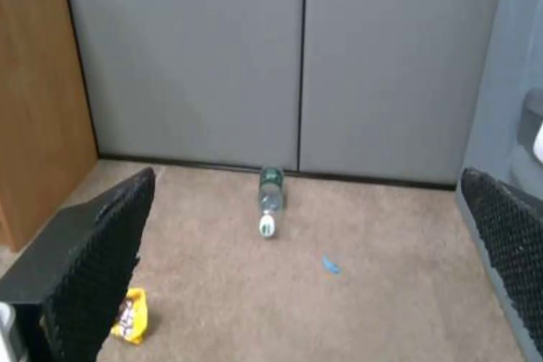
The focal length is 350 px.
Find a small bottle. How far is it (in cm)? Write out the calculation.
Position in the image: (272, 195)
Edge pixels: (271, 167), (271, 236)
Size in pixels = 236 - 167 = 69 px
Physical size ~ 15.0 cm
Depth = focal length * physical size / size in pixels = 350 * 15.0 / 69 = 76.1 cm
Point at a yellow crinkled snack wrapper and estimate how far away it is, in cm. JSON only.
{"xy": [131, 324], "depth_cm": 56.3}
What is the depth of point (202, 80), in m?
0.881
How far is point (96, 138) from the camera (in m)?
0.989
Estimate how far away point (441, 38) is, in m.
0.761
